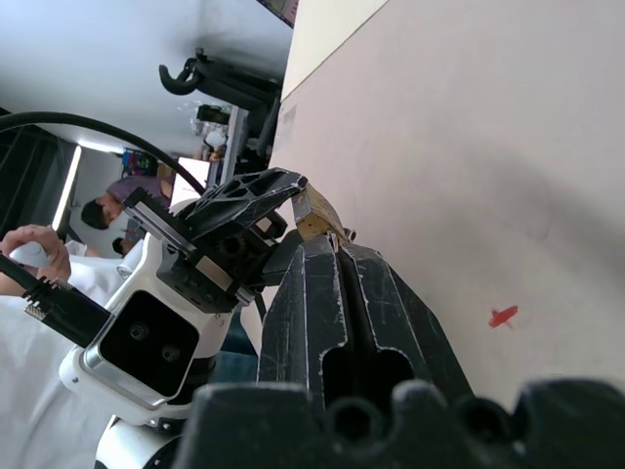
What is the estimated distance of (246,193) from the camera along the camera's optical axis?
0.144 m

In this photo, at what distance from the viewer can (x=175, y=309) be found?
17.4cm

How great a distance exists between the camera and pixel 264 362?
6.2 centimetres

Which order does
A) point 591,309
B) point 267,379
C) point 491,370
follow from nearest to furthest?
point 267,379, point 591,309, point 491,370

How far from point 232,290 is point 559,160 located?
15.4cm

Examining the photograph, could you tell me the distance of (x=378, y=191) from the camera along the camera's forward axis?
31.8 cm

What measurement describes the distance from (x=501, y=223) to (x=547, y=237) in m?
0.027

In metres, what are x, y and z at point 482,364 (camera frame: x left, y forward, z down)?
(-0.085, 0.188, 0.063)

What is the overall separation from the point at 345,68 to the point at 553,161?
332 mm

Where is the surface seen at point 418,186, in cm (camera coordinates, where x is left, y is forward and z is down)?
(-7.6, 26.4, -3.4)

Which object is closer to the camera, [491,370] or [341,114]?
[491,370]

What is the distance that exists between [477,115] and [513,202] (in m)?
0.063

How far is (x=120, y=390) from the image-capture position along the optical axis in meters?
0.156

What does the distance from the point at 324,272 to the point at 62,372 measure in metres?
0.144

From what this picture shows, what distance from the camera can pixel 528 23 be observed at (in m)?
0.196

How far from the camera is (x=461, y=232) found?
217 mm

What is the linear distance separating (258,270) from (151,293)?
0.157 ft

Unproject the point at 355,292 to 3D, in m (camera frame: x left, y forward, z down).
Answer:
(-0.009, 0.071, 0.011)

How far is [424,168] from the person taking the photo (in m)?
0.262

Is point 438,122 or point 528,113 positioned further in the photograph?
point 438,122

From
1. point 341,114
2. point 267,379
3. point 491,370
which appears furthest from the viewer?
point 341,114

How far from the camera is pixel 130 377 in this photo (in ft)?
0.484
